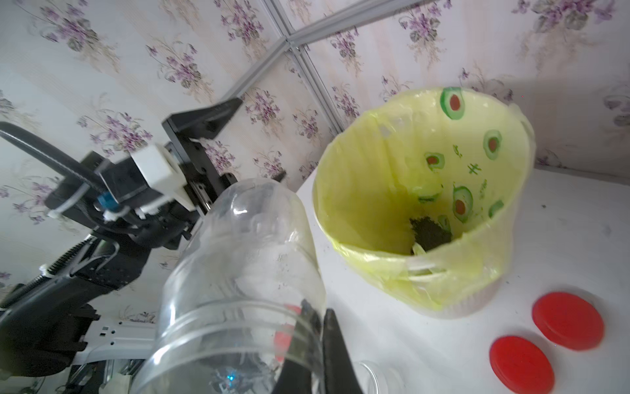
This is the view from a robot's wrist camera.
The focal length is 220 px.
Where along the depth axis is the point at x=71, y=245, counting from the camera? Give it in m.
About 0.580 m.
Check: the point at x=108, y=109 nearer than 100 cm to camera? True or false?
True.
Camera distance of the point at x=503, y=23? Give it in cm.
Estimated at 38.7 cm.
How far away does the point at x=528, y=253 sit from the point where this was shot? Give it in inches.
The point at x=528, y=253 sits about 16.0 in away.
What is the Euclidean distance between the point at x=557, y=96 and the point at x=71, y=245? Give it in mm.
Approximately 1139 mm.
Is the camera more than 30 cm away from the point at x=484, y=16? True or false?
True.
